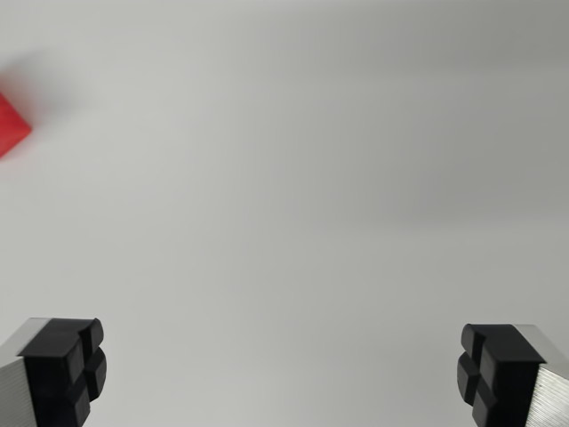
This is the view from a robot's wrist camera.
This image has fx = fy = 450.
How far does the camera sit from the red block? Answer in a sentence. Judging by eye, the red block is 0.36 m from the camera.
